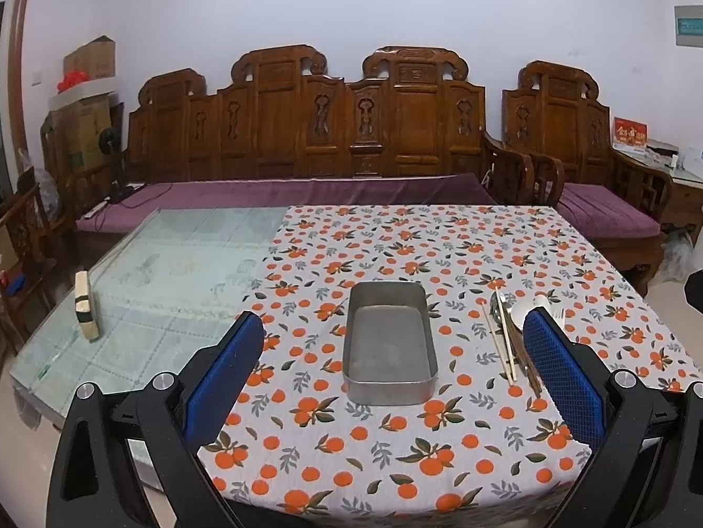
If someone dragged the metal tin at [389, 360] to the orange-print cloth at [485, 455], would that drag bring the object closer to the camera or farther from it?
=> closer
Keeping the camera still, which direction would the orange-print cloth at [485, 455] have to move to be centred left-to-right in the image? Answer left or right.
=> left
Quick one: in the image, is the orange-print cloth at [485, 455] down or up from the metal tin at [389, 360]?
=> down
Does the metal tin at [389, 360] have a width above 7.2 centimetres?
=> yes
